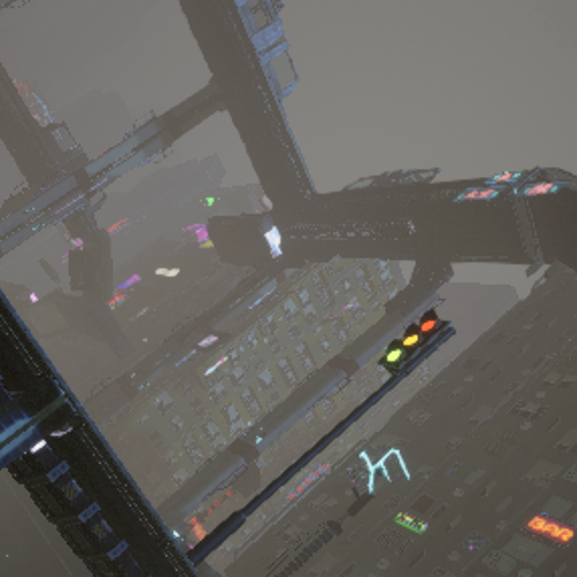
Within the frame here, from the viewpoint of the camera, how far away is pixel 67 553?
2941cm

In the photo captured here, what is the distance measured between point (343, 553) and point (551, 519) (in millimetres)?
11396

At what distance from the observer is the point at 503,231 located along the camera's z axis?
43.4 meters

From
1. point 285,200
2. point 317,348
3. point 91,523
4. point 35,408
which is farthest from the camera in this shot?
point 317,348

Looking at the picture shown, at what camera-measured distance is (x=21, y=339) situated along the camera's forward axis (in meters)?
13.9

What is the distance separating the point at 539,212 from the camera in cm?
4212

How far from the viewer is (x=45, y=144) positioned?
6014cm

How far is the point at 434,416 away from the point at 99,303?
35.5 meters

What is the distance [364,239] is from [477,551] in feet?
81.1

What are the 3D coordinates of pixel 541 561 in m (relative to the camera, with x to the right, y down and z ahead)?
(11.87, 13.24, 31.91)

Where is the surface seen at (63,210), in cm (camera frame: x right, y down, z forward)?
(-1763, -596, 4953)

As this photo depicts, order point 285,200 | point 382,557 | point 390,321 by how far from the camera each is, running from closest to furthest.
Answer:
point 382,557, point 390,321, point 285,200

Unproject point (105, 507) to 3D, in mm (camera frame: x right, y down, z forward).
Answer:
(-4347, 5218, 14332)

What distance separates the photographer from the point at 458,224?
45.6 m

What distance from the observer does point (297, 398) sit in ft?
139

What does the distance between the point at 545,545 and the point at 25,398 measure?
28468 mm

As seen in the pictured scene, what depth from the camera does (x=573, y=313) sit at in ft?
168

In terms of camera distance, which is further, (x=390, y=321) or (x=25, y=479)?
(x=390, y=321)

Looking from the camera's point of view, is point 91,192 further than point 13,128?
No

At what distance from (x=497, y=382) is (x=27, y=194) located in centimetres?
4210

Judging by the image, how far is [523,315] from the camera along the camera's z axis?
167 feet

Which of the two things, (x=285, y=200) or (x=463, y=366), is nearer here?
(x=463, y=366)

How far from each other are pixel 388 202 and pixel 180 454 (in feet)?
121
